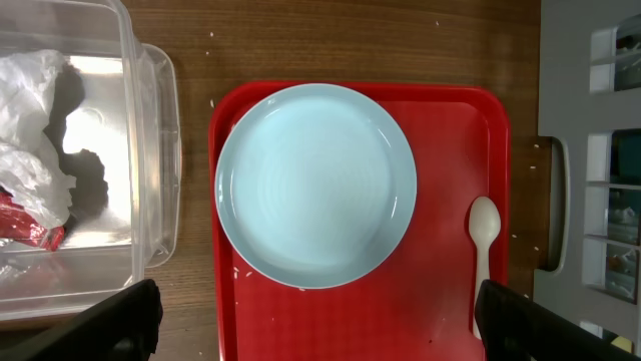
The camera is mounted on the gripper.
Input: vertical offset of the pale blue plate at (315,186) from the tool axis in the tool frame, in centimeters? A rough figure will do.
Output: 7 cm down
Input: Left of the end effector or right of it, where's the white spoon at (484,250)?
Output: right
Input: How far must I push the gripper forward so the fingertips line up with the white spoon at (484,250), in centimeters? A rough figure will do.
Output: 21 cm
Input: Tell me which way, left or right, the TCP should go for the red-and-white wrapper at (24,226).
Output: left
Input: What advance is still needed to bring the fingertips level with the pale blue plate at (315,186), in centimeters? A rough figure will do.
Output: 21 cm
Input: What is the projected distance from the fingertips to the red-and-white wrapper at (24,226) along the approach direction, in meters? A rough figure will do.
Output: 0.14 m
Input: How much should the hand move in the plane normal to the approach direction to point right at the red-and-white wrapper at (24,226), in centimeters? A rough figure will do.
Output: 23 cm left, then 7 cm down
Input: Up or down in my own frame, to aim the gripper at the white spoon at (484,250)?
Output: down
